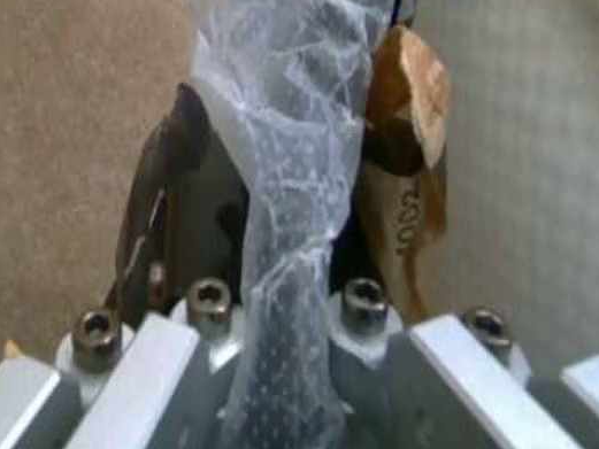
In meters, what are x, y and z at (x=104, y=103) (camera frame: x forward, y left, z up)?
(0.491, 0.180, 0.083)

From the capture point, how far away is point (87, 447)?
70 millimetres

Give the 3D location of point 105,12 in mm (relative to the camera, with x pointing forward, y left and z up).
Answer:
(518, 190, 157)

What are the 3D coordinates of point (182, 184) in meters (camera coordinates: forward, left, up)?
(0.133, 0.028, 0.007)

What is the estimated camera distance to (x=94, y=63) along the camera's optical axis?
1.627 feet

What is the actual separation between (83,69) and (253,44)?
0.416 m

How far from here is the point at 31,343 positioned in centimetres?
39.9

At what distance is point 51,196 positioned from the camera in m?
0.437

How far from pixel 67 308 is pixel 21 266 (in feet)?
0.142

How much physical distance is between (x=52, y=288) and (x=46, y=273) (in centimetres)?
1.0

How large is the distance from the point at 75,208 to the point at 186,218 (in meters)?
0.357

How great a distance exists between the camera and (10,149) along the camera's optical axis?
425 millimetres

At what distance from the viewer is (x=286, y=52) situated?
0.394 feet

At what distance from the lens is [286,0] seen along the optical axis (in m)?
0.122

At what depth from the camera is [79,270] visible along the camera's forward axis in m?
0.435

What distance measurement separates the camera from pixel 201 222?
12.8 cm
